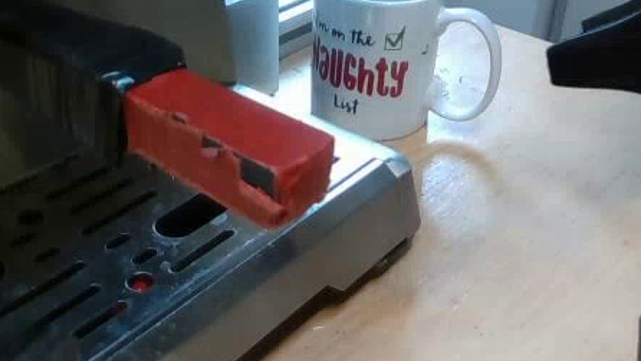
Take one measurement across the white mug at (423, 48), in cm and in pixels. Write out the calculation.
True span ≈ 11.6 cm
Edges: (314, 48), (500, 48)
Span in pixels = 500 - 314 = 186 px
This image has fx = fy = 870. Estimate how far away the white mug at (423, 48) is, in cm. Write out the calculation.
Distance from the camera = focal length × true span / span in pixels = 870 × 11.6 / 186 = 54.3 cm
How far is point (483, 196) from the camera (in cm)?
51.6
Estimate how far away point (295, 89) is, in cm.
61.5
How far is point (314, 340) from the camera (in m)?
0.407
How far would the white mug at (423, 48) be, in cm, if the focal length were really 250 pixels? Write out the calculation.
Distance from the camera = focal length × true span / span in pixels = 250 × 11.6 / 186 = 15.6 cm
